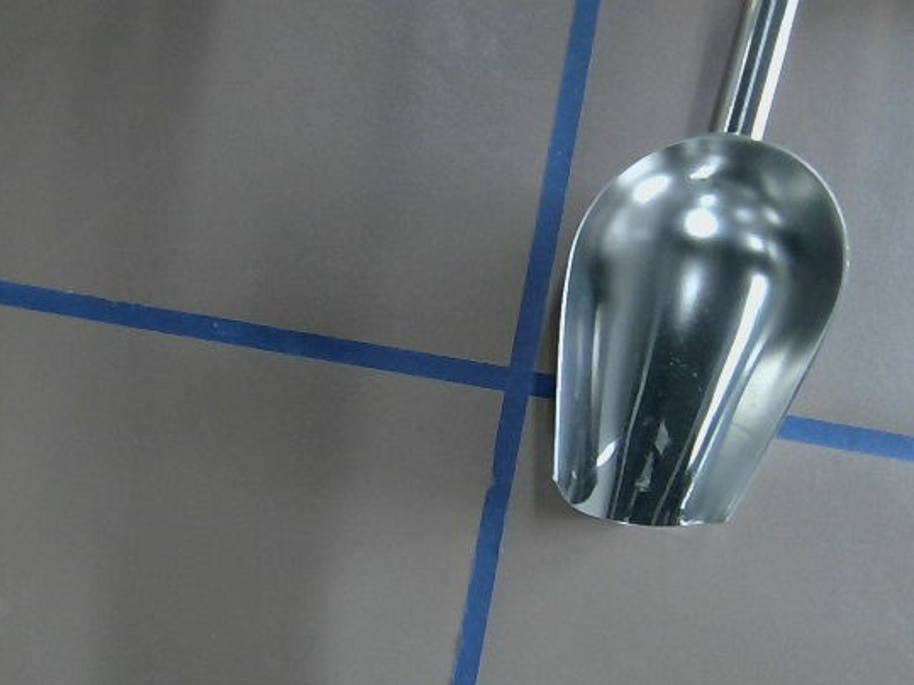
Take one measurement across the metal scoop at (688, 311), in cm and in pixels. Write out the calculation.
True size ≈ 18.5 cm
Edge pixels: (610, 518), (774, 90)
Size in pixels = √((774 − 610)² + (518 − 90)²) = 458 px
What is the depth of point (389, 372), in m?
0.32
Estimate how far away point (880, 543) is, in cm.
31.7
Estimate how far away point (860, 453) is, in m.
0.32
